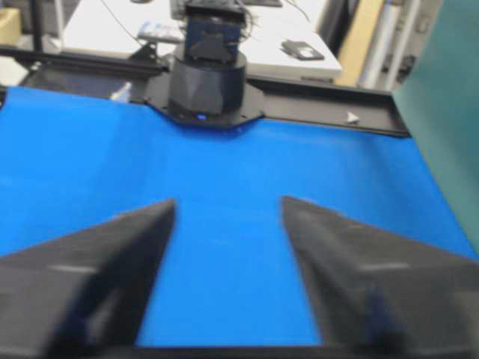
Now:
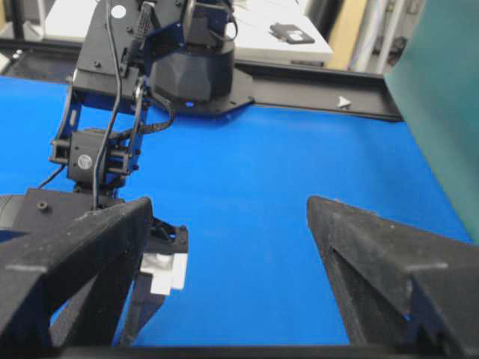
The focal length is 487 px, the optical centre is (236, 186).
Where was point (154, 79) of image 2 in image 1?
[168, 92]
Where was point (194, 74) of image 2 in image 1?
[207, 88]
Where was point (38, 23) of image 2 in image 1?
[57, 36]
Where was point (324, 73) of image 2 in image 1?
[334, 90]
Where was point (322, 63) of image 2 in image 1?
[331, 80]
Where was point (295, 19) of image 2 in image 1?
[306, 36]
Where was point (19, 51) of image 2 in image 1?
[38, 63]
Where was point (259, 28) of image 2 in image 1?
[270, 44]
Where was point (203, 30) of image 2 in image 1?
[218, 45]
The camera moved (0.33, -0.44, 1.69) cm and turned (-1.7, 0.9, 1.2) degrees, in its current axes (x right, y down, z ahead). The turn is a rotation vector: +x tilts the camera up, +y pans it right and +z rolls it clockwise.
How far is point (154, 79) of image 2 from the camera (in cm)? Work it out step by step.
Match in image 1: (168, 92)
Lens distortion: small
Without the rotation = (168, 92) rotated by (1.7, -0.9, -1.2) degrees = (158, 78)
Parallax in x = 158 - 154 = 4 px, too small to triangulate
Depth by eye ≈ 76.6 cm
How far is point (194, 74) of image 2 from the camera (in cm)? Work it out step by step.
Match in image 1: (207, 88)
Lens distortion: small
Without the rotation = (207, 88) rotated by (1.7, -0.9, -1.2) degrees = (197, 73)
Parallax in x = 197 - 194 = 3 px, too small to triangulate
Depth by eye ≈ 72.3 cm
